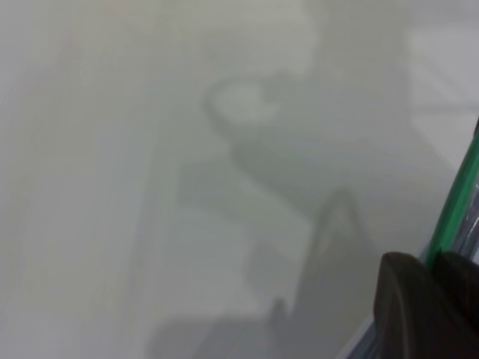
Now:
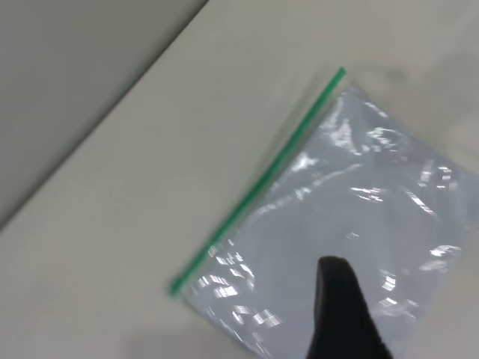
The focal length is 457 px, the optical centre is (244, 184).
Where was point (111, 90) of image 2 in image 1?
out of view
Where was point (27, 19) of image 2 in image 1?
out of view
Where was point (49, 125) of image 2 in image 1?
out of view
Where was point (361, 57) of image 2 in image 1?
out of view
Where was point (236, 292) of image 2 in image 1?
out of view
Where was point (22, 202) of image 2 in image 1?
out of view
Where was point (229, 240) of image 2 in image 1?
out of view
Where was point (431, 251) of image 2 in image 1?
out of view
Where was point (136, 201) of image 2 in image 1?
out of view
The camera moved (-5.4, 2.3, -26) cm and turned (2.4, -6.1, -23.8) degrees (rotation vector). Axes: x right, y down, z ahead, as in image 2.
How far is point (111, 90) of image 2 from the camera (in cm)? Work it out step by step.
In image 1: out of view, so can't triangulate
Depth: about 51.5 cm
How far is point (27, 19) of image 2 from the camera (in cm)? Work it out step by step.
In image 1: out of view, so can't triangulate
Depth: about 35.5 cm
